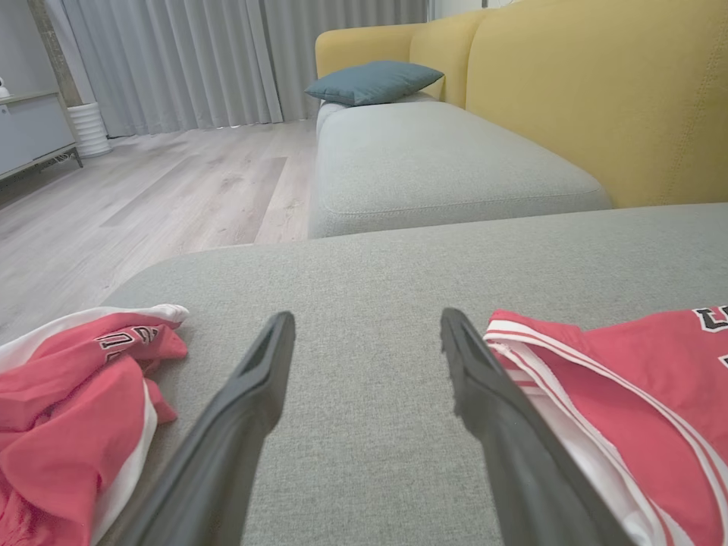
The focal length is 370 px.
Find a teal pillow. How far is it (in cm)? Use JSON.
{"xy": [374, 82], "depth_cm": 157.6}
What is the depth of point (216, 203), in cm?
170.3
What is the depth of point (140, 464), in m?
0.205
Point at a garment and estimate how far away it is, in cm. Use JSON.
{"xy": [701, 396], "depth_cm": 19.9}
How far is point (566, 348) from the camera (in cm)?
21.9
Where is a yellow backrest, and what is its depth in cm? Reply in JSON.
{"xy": [685, 93], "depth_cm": 55.2}
